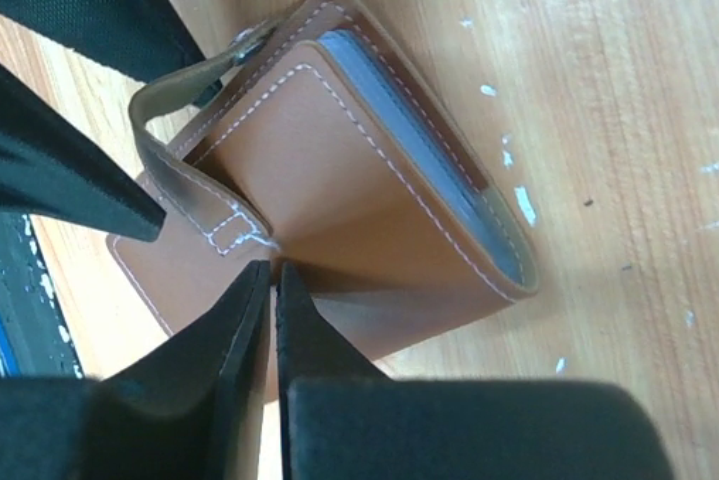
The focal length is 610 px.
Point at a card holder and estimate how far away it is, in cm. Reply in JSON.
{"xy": [320, 173], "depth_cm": 13.1}
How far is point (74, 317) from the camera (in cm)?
26.5
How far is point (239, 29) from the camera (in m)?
0.17
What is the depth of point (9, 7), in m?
0.15
